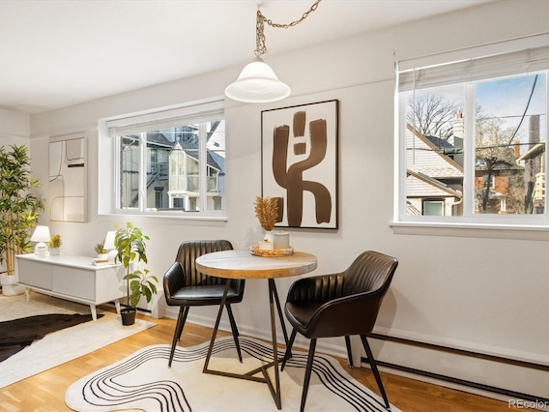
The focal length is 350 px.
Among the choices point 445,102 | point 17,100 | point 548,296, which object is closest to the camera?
point 548,296

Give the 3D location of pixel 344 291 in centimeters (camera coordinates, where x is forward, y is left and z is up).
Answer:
(246, -49, -60)

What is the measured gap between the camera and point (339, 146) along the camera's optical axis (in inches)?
108

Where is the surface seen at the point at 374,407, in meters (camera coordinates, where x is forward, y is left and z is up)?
(2.03, -0.57, -1.16)

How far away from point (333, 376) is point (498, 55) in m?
2.38

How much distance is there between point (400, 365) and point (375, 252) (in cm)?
83

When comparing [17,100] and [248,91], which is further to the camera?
[17,100]

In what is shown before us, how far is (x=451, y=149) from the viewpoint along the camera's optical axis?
255cm

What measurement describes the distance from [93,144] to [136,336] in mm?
2462

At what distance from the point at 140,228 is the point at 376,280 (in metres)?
2.76

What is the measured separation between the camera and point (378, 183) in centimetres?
261

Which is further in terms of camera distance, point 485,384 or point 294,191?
point 294,191

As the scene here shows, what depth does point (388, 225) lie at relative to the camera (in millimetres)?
2581

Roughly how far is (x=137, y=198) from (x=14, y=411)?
2547 millimetres

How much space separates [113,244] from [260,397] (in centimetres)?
238

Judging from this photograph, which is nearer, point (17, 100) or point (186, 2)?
point (186, 2)

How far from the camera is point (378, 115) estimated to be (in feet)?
8.54

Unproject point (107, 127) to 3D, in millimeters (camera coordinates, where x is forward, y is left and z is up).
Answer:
(4282, 2083, 983)

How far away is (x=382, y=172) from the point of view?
2.59 metres

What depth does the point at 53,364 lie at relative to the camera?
2516 mm

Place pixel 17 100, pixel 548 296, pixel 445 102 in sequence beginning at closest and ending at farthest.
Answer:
pixel 548 296 < pixel 445 102 < pixel 17 100

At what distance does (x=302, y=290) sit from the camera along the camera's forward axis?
245 centimetres

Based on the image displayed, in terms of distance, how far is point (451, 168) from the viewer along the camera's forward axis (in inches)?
100
